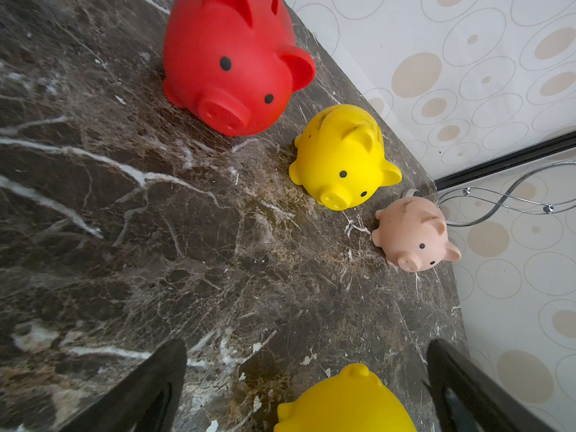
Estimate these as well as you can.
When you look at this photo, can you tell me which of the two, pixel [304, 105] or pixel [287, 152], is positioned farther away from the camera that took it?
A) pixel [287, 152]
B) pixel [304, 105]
B)
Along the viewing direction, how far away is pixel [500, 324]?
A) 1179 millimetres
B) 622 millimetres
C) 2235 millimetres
B)
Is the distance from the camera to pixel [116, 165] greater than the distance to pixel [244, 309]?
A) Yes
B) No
B)
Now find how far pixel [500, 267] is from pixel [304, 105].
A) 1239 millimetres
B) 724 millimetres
B)
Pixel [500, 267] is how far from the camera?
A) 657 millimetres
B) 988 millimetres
A)
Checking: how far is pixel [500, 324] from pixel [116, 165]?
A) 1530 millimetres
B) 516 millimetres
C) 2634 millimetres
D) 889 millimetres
D)
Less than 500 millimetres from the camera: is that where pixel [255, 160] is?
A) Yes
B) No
A)
